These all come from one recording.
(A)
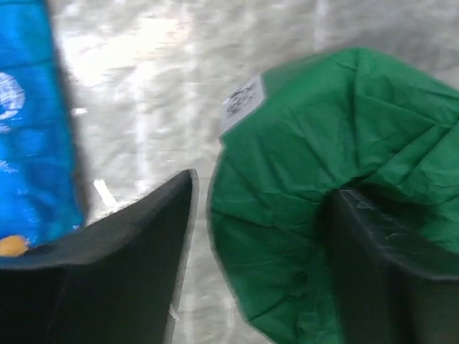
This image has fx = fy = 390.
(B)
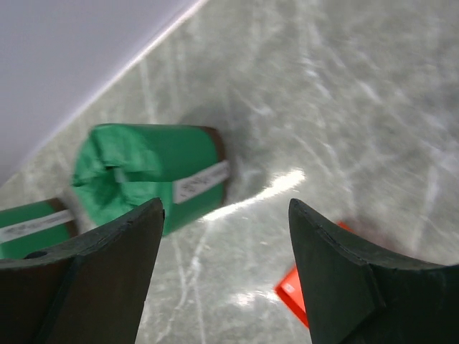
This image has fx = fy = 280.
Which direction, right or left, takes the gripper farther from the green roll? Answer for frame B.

right

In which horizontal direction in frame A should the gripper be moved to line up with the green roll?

right

